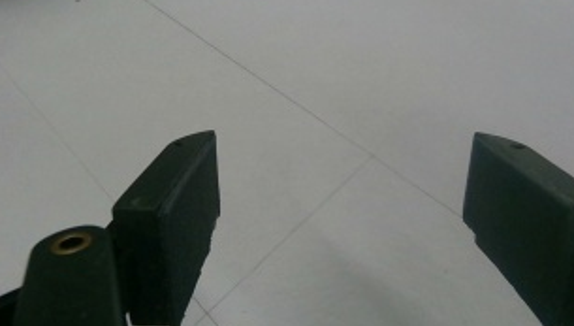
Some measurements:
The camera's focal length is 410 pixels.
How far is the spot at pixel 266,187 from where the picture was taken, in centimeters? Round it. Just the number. 17
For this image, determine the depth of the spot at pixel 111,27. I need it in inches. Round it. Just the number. 10
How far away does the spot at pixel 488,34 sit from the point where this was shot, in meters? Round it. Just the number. 0.22
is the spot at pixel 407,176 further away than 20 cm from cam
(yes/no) no
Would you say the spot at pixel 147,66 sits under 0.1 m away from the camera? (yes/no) no
